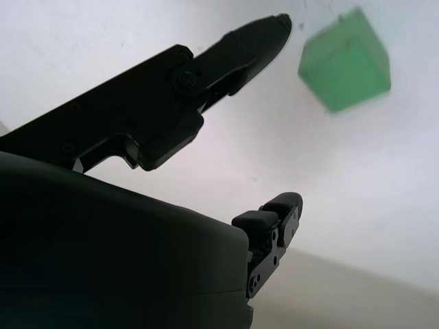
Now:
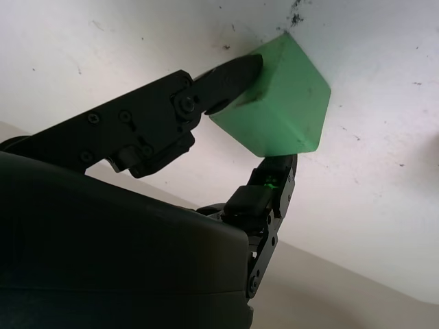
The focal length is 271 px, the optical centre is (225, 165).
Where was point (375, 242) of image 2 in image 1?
out of view
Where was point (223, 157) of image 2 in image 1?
[304, 161]
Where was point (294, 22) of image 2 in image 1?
out of view
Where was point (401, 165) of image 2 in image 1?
out of view
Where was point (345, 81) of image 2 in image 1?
[406, 19]
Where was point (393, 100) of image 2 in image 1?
out of view
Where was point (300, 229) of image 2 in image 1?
[403, 250]
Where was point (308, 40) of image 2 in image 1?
out of view
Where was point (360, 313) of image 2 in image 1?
out of view
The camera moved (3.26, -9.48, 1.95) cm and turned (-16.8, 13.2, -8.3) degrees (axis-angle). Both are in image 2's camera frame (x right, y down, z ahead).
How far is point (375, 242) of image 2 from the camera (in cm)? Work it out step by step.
Same point in image 1: out of view, so can't triangulate
Estimated depth ≈ 43.0 cm
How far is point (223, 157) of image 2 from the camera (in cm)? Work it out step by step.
Same point in image 1: (304, 161)
Lens distortion: small
Without the rotation = (304, 161) rotated by (16.8, -13.2, 8.3) degrees = (247, 88)
Shift in y = 88 - 157 = -69 px
Pixels from centre = 88 - 165 = -77 px
Depth = (focal length * move down - pixels from centre * move ahead) / shift = (271 * (-9.48) - (-77) * 1.95) / (-69) = (-2569.08 - (-150.15)) / (-69) = -2418.93 / (-69) = 35.1 cm
